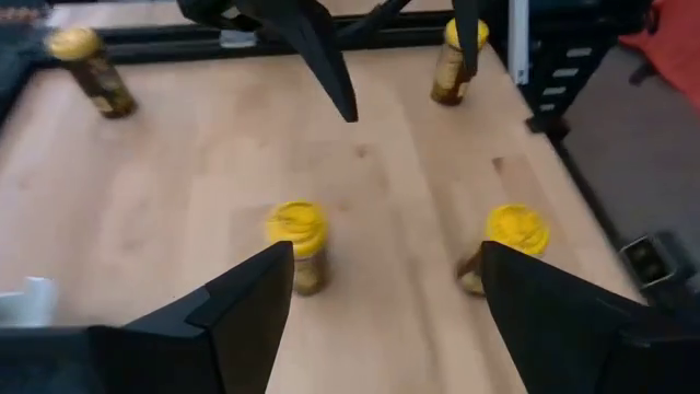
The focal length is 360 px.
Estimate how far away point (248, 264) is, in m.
0.087
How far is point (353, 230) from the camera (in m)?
0.396
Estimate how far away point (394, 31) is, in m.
0.587
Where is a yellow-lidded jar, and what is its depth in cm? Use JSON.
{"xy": [298, 223], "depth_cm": 27.5}
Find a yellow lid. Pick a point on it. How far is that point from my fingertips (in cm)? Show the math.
Where the fingertips would meet: pixel (385, 262), depth ≈ 11.0 cm
Yellow lid: pixel (516, 228), depth ≈ 27.8 cm
Forward = object depth - fingertip depth = 27.8 - 11.0 = 16.8 cm
Right of the fingertips ≈ 11.9 cm
Down from the fingertips ≈ 0.3 cm
Distance = sqrt(forward^2 + right^2 + down^2) = sqrt(16.8^2 + 11.9^2 + 0.3^2) = 20.6 cm
